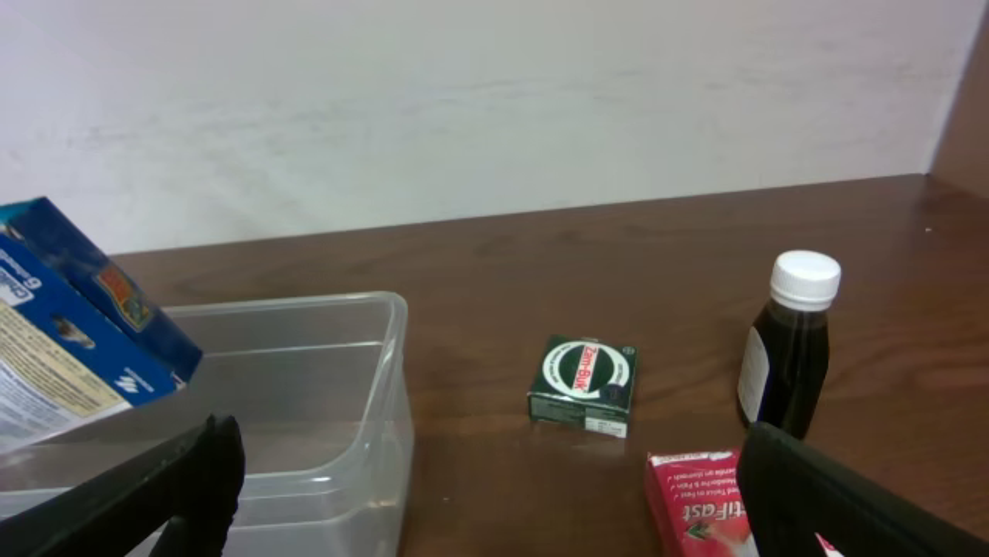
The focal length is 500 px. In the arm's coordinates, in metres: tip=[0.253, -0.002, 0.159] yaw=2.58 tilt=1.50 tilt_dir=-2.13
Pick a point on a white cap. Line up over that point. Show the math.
White cap: pixel (805, 279)
Spot straight below the gripper: below the picture
Gap right in the picture ≈ 0.149 m
Gap up in the picture ≈ 0.150 m
Picture right, in the arm's axes = (cos(yaw), sin(yaw)) = (cos(2.58), sin(2.58)) = (-0.846, 0.533)
Picture up, in the arm's axes = (-sin(yaw), cos(yaw)) = (-0.533, -0.846)
Move = gap right × picture right + gap up × picture up = 0.149 × (-0.846, 0.533) + 0.150 × (-0.533, -0.846) = (-0.206, -0.047) m
Target = tip + move = (0.253, -0.002) + (-0.206, -0.047) = (0.047, -0.049) m
Length of the move = √((-0.206)² + (-0.047)²) = 0.211 m
Lined up before moving (within 0.02 m)? 0.211 ≥ 0.02, so no
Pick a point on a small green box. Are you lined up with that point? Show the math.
Small green box: pixel (584, 378)
Spot straight below the gripper: below the picture
Gap right in the picture ≈ 0.041 m
Gap up in the picture ≈ 0.184 m
Picture right, in the arm's axes = (cos(yaw), sin(yaw)) = (cos(2.58), sin(2.58)) = (-0.846, 0.533)
Picture up, in the arm's axes = (-sin(yaw), cos(yaw)) = (-0.533, -0.846)
Move = gap right × picture right + gap up × picture up = 0.041 × (-0.846, 0.533) + 0.184 × (-0.533, -0.846) = (-0.133, -0.134) m
Target = tip + move = (0.253, -0.002) + (-0.133, -0.134) = (0.120, -0.136) m
Length of the move = √((-0.133)² + (-0.134)²) = 0.189 m
Lined up (within 0.02 m)? 0.189 ≥ 0.02, so no
